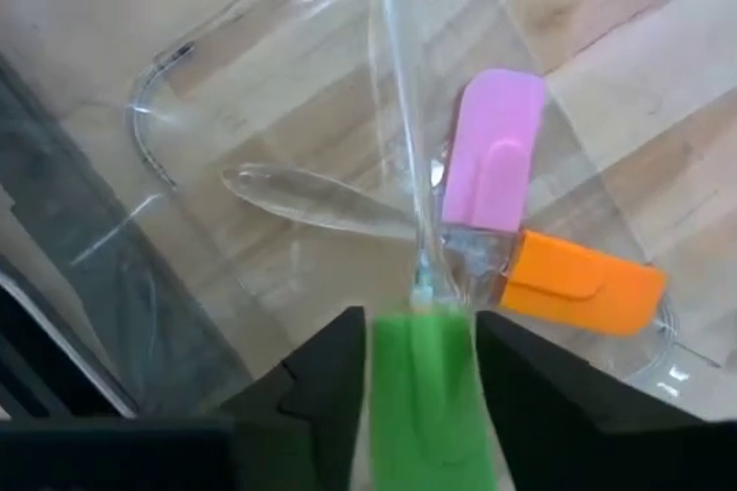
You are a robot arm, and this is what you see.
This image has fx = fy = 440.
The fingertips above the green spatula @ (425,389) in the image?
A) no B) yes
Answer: B) yes
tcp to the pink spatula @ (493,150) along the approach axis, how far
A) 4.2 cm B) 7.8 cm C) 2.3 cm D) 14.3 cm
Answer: B) 7.8 cm
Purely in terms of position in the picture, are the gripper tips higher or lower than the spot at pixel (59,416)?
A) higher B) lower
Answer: A) higher
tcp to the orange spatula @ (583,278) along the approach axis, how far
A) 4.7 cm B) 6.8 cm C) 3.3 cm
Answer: B) 6.8 cm
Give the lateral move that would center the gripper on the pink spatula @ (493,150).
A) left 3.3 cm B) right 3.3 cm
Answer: B) right 3.3 cm
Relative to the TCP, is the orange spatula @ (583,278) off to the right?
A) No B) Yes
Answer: B) Yes
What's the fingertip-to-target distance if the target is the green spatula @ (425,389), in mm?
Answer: 15 mm
